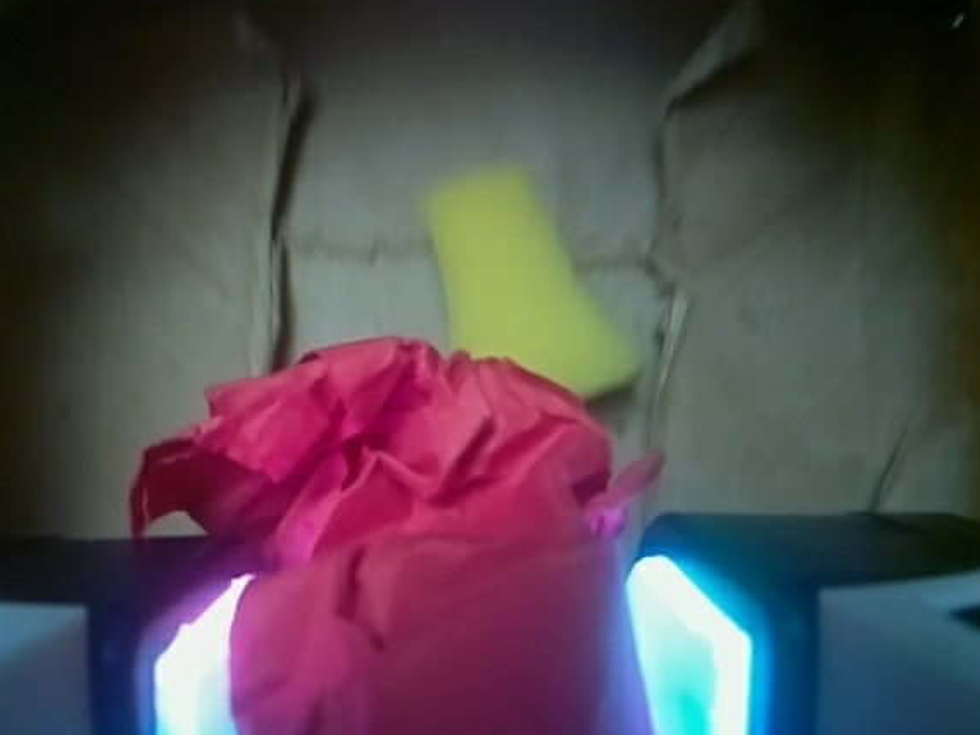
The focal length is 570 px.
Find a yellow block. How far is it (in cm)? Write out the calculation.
Position in the image: (513, 287)
Opposite edges: (450, 336), (571, 259)
Apparent span = sqrt((571 - 450)^2 + (336 - 259)^2) = 143 px
Physical span: about 3.0 cm
Depth = focal length * physical span / apparent span = 570 * 3.0 / 143 = 12.0 cm
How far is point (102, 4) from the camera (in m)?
0.15
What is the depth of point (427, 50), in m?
0.15
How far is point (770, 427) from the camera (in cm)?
13.9
